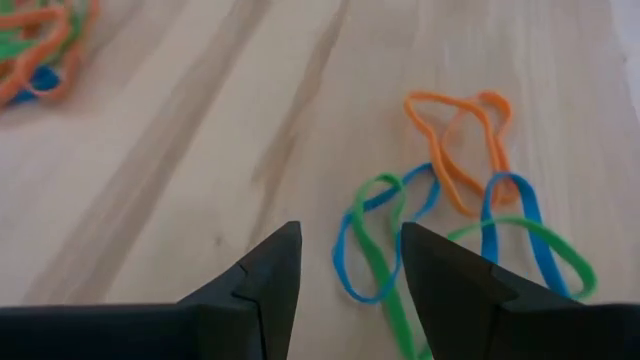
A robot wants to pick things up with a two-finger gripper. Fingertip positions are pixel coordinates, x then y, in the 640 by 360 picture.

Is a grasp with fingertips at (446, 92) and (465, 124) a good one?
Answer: No

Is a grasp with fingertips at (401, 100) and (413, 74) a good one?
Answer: No

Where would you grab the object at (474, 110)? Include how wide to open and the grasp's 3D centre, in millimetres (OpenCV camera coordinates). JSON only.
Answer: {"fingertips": [[447, 122], [461, 91]], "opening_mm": 27, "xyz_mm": [73, -41, 179]}

